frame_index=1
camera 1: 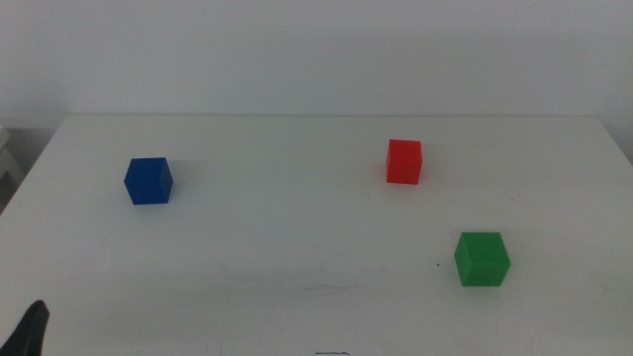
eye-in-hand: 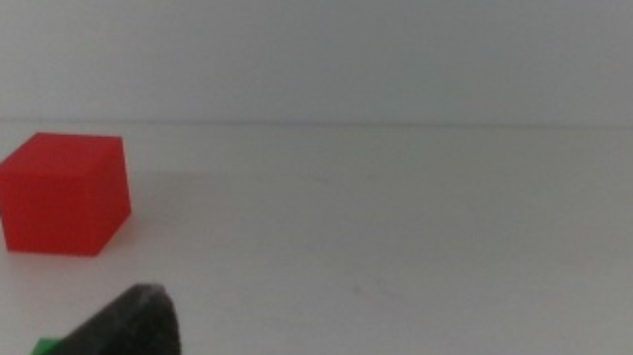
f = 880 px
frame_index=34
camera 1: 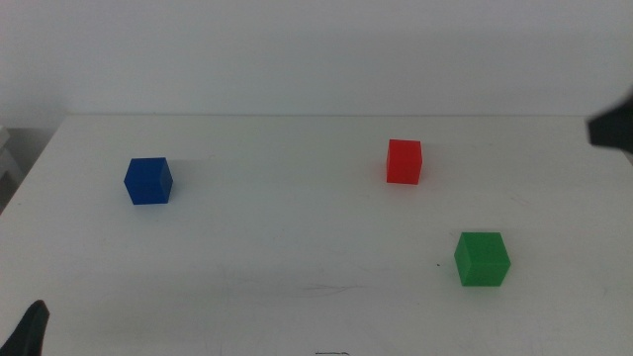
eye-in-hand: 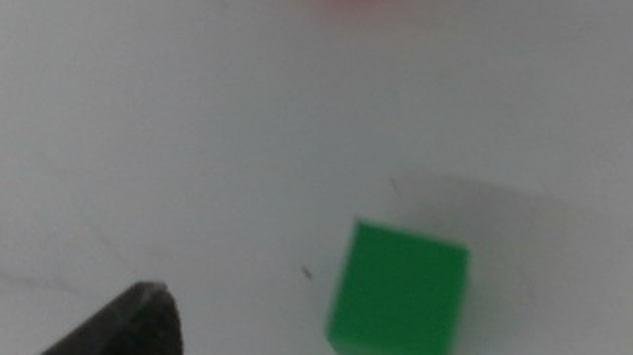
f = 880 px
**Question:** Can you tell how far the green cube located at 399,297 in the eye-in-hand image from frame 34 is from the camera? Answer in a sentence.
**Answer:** The camera sees the green cube located at 399,297 in the eye-in-hand image from frame 34 at a depth of 37.2cm.

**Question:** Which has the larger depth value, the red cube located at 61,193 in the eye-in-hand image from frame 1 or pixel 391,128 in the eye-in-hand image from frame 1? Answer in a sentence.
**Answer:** Of the pair the red cube located at 61,193 in the eye-in-hand image from frame 1 and pixel 391,128 in the eye-in-hand image from frame 1, the one farther out is pixel 391,128 in the eye-in-hand image from frame 1.

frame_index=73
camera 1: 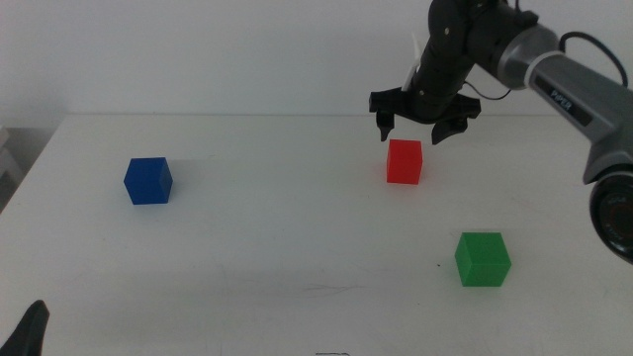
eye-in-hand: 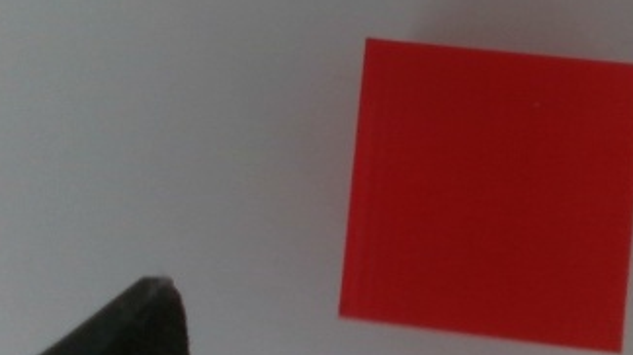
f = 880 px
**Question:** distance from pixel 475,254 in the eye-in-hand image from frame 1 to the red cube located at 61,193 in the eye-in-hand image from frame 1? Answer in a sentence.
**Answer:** The distance of pixel 475,254 in the eye-in-hand image from frame 1 from the red cube located at 61,193 in the eye-in-hand image from frame 1 is about 23.6cm.

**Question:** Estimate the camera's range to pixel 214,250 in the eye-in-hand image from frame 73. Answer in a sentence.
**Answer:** The camera depth at pixel 214,250 in the eye-in-hand image from frame 73 is 22.1cm.

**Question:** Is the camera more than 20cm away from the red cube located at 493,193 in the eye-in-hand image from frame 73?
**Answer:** no

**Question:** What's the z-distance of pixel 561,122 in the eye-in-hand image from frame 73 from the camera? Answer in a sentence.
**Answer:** Pixel 561,122 in the eye-in-hand image from frame 73 lies at roughly 15.0cm from the camera.

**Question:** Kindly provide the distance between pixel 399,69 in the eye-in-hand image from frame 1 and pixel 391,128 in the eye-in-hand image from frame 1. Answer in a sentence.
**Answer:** distance from pixel 399,69 in the eye-in-hand image from frame 1 to pixel 391,128 in the eye-in-hand image from frame 1 is roughly 4.7cm

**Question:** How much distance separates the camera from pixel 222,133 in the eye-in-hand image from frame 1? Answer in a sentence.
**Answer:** Measured from the camera, pixel 222,133 in the eye-in-hand image from frame 1 is 65.9cm away.

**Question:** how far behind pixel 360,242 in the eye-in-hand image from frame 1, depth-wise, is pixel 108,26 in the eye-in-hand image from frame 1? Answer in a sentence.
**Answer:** Pixel 108,26 in the eye-in-hand image from frame 1 sits deeper in the scene than pixel 360,242 in the eye-in-hand image from frame 1, by 12.4cm.

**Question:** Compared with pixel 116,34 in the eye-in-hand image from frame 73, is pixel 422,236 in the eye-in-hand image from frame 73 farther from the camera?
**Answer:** no

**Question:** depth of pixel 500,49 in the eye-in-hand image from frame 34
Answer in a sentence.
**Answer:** The camera sees pixel 500,49 in the eye-in-hand image from frame 34 at a depth of 46.5cm.

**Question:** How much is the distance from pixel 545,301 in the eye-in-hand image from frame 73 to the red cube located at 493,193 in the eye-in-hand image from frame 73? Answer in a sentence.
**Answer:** The segment joining pixel 545,301 in the eye-in-hand image from frame 73 and the red cube located at 493,193 in the eye-in-hand image from frame 73 has a length of 2.1cm.

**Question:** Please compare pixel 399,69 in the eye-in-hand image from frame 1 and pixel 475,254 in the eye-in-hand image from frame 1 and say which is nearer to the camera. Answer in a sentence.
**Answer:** Between pixel 475,254 in the eye-in-hand image from frame 1 and pixel 399,69 in the eye-in-hand image from frame 1, the nearer to the camera turns out to be pixel 475,254 in the eye-in-hand image from frame 1.

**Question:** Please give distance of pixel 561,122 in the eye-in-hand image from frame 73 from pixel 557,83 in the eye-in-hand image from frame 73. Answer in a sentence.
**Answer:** The estimated distance from pixel 557,83 in the eye-in-hand image from frame 73 to pixel 561,122 in the eye-in-hand image from frame 73 is 0.7cm.

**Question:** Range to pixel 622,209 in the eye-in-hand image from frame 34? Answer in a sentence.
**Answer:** The image puts pixel 622,209 in the eye-in-hand image from frame 34 at a depth of 42.6cm.

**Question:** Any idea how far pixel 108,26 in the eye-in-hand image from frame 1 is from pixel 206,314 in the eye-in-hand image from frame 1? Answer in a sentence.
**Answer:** Pixel 206,314 in the eye-in-hand image from frame 1 lies at a distance from pixel 108,26 in the eye-in-hand image from frame 1 of about 27.4cm.

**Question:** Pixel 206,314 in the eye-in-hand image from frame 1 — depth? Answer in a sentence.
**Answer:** Pixel 206,314 in the eye-in-hand image from frame 1 sits 46.6cm from the camera.

